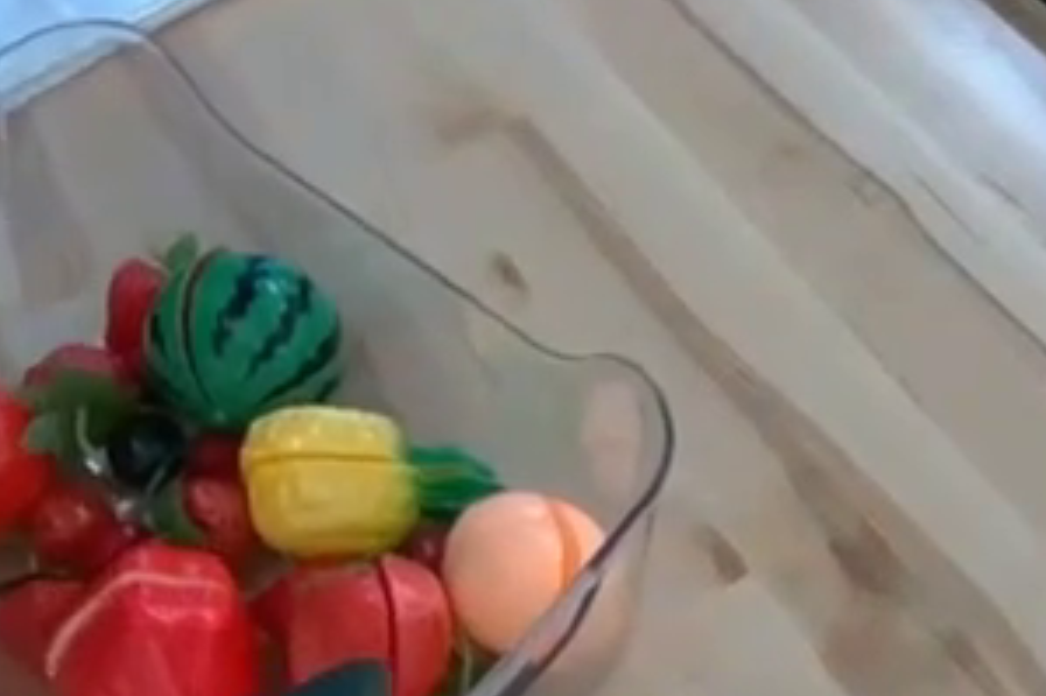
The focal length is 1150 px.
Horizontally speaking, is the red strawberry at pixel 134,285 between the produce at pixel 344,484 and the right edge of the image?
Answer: no
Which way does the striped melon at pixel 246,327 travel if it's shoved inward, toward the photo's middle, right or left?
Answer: right
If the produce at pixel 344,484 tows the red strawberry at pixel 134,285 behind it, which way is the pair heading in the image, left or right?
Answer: right
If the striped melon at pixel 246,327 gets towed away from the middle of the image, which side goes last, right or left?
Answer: right
